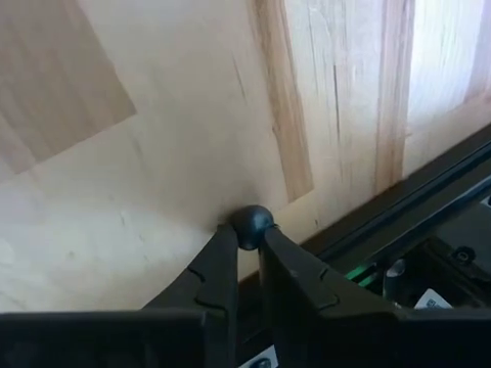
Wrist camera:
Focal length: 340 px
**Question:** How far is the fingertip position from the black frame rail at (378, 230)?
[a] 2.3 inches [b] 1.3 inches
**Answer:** a

